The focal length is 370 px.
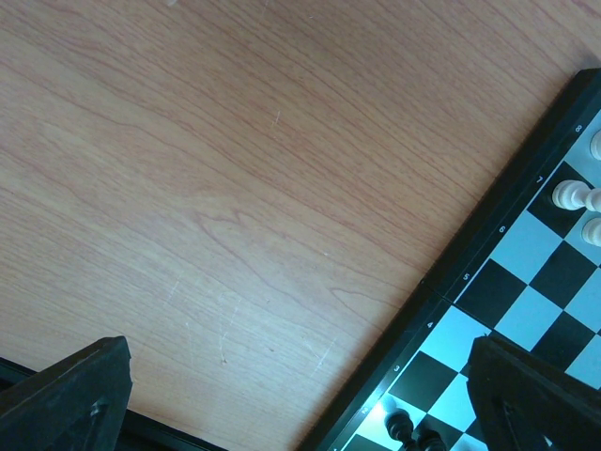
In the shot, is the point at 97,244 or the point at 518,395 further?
the point at 97,244

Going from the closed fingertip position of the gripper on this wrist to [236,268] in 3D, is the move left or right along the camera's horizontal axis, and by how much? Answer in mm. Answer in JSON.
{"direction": "left", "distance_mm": 33}

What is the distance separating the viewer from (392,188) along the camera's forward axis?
0.197 meters

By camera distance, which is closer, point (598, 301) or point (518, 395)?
point (518, 395)

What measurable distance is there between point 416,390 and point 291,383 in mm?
73

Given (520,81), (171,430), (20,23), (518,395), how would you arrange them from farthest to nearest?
(171,430)
(520,81)
(20,23)
(518,395)

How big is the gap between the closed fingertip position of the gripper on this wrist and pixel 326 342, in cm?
12.4

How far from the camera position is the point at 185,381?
20.8cm

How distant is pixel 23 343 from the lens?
18.9 centimetres

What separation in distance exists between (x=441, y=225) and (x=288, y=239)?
8.7 cm

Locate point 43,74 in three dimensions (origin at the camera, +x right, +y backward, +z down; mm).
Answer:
(-113, -161, -68)

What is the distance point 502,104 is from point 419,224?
0.253 feet

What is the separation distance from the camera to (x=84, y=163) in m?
0.173

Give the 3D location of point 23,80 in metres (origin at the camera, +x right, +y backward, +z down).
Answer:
(-0.121, -0.161, -0.065)

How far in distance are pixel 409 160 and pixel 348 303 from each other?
8.6cm

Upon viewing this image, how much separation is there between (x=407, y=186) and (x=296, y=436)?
6.54 inches

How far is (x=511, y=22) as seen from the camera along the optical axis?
185 mm

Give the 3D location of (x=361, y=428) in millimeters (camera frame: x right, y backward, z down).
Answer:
(38, -214, 118)

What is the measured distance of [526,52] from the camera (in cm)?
19.0

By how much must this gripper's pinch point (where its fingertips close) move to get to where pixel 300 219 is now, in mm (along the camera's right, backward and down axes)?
(1, -99, -39)

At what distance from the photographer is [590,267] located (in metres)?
0.209

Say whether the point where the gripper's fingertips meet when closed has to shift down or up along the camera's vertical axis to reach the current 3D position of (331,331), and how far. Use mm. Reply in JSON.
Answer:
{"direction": "down", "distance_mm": 26}

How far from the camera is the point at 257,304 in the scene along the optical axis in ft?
0.664

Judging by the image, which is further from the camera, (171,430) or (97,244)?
(171,430)

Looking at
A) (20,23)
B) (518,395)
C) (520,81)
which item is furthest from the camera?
(520,81)

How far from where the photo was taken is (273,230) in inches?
7.62
